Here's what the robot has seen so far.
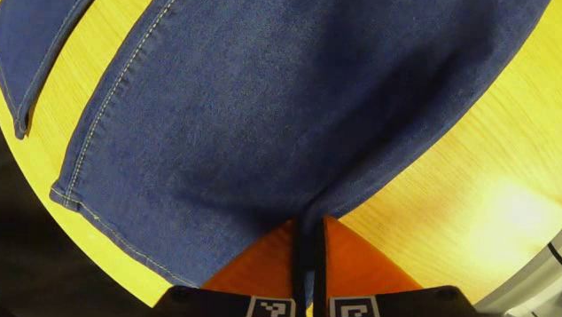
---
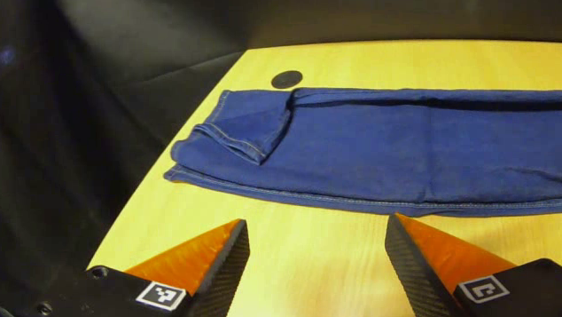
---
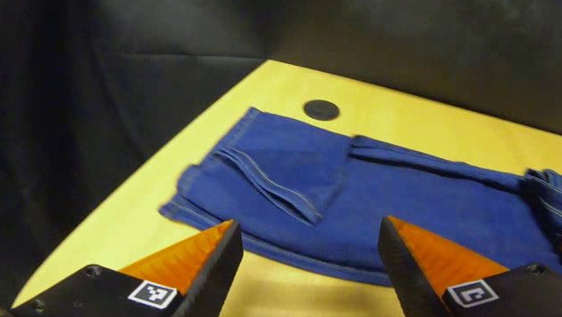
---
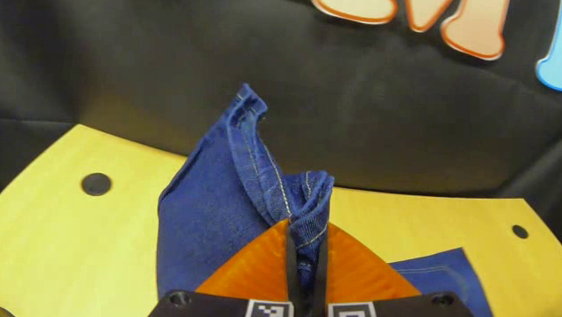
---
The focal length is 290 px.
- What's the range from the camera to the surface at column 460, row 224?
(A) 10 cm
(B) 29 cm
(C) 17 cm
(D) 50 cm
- D
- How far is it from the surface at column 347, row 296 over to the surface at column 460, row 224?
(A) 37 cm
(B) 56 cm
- B
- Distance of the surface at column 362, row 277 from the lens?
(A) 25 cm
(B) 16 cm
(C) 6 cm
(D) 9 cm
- D
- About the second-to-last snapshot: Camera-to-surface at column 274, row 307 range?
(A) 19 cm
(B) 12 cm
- A
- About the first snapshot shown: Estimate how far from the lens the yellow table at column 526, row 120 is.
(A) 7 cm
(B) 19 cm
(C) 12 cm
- C
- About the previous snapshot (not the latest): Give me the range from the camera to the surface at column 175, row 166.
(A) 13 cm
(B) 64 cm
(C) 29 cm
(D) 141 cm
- C
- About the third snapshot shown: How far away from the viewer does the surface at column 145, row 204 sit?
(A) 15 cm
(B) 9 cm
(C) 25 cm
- C
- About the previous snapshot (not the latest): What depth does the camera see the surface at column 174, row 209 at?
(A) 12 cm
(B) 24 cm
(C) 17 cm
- B
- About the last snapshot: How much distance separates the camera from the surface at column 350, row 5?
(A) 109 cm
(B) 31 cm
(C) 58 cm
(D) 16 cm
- B
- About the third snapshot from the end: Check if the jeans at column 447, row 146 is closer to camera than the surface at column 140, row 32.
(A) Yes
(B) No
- A
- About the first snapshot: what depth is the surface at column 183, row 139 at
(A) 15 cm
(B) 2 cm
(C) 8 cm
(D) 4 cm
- A
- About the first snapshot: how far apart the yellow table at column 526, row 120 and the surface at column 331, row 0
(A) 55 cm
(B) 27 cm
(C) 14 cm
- C
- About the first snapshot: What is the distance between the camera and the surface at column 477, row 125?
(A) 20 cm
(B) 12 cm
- B
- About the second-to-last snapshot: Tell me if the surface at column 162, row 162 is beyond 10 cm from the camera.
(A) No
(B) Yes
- B
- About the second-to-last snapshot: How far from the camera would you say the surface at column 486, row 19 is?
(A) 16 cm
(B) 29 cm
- B
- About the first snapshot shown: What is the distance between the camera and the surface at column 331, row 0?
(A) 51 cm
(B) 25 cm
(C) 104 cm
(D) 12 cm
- D
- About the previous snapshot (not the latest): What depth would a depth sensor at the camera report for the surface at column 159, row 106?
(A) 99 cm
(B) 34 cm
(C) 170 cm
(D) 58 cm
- D
